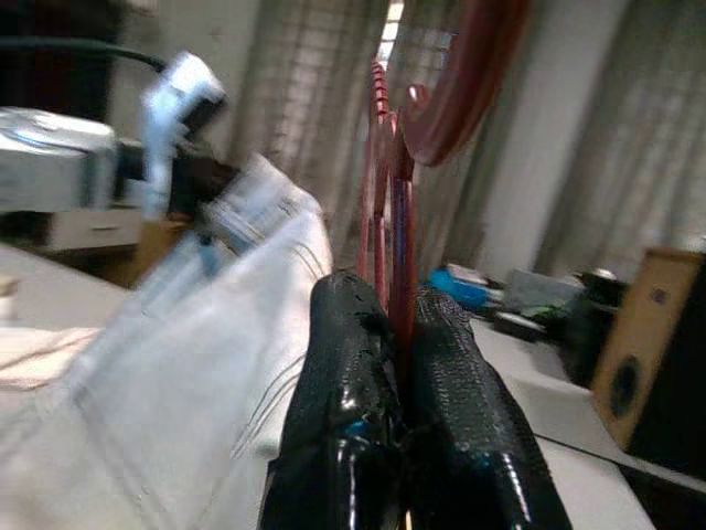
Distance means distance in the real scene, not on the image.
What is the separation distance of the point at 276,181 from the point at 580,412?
0.81 m

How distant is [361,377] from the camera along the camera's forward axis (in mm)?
60

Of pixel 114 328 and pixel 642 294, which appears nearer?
pixel 114 328

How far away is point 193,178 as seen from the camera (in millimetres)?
305

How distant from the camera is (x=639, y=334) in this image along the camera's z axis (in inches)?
32.17

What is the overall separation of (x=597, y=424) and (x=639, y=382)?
116 mm

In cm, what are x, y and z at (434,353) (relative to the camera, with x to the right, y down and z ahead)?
(1.3, 1.4, 6.7)

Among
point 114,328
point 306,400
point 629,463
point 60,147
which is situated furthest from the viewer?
point 629,463

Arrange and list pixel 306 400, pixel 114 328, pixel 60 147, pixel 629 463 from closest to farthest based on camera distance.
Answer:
pixel 306 400
pixel 60 147
pixel 114 328
pixel 629 463

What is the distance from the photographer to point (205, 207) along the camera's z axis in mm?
317

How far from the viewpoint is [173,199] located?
30.6 centimetres

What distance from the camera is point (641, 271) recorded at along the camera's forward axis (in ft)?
2.85

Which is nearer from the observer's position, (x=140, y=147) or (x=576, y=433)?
(x=140, y=147)

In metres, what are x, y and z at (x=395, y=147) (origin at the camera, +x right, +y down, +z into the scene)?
(0.008, -0.019, 0.076)

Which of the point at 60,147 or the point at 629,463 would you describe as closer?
the point at 60,147

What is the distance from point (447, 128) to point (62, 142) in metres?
0.28

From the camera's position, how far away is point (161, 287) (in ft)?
1.07

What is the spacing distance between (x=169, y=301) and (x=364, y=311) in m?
0.28

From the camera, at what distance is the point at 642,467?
2.377ft

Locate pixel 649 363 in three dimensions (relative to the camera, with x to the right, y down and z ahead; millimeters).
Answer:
(518, 181, 762)

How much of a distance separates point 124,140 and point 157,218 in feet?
0.18

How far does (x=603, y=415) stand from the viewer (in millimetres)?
843

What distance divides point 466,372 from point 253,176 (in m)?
0.29
